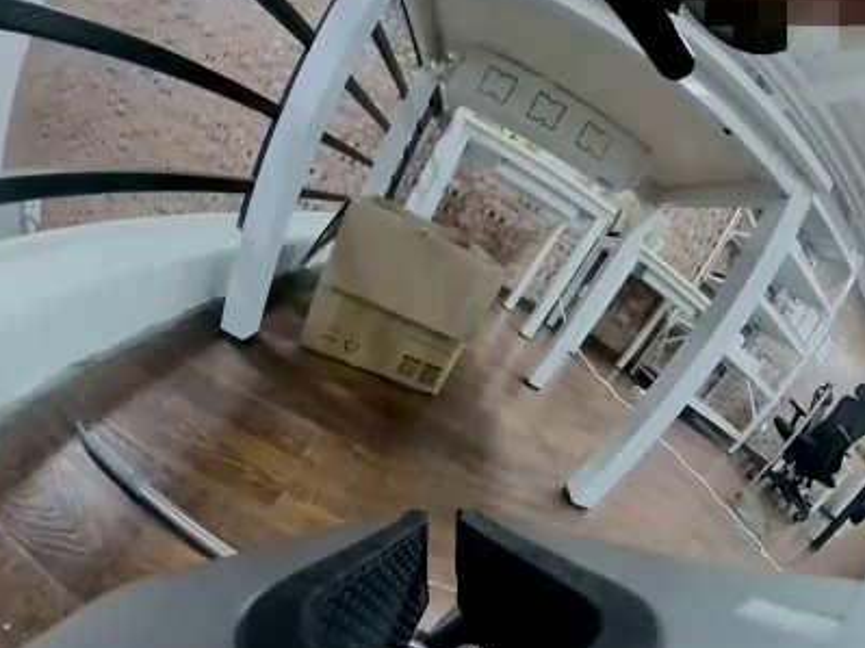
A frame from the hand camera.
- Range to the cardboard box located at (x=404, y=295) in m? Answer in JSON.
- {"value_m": 0.549}
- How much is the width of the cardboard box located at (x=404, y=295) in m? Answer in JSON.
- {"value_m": 0.281}
